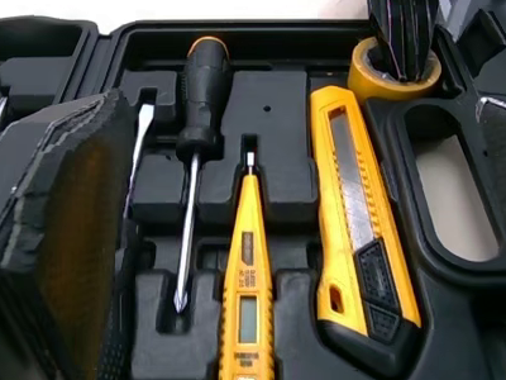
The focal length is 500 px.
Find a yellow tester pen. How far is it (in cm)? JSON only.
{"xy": [247, 327], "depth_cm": 17.2}
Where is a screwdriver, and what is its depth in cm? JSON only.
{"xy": [208, 71], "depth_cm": 25.4}
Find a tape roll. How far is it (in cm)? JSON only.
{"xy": [368, 82], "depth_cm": 25.3}
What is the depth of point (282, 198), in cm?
21.0
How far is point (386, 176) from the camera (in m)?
0.221
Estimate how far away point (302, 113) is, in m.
0.248
